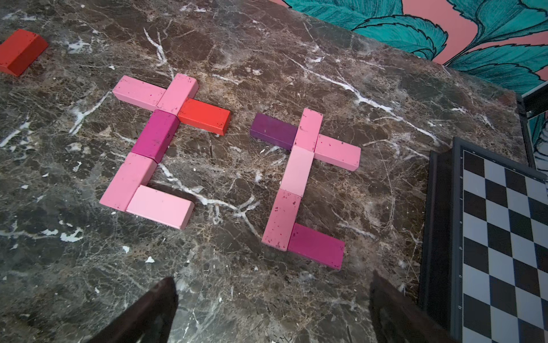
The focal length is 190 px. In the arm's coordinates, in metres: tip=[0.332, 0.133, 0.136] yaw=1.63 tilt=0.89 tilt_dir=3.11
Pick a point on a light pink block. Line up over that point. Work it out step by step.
Light pink block: pixel (155, 205)
Going straight down, the gripper lands at: (260, 276)
Error right in the image ≈ -0.116 m
Error up in the image ≈ 0.064 m
Image right, in the arm's axes = (cos(yaw), sin(yaw)) = (cos(1.63), sin(1.63)) = (-0.059, 0.998)
Image up, in the arm's axes = (-sin(yaw), cos(yaw)) = (-0.998, -0.059)
Move = error right * image right + error up * image up = -0.116 * (-0.059, 0.998) + 0.064 * (-0.998, -0.059) = (-0.057, -0.120) m
Target = tip + move = (0.332, 0.133) + (-0.057, -0.120) = (0.275, 0.013) m
Distance to move = sqrt((-0.057)^2 + (-0.120)^2) = 0.133 m
Lined up before the move (within 0.02 m)? 0.133 >= 0.02, so no
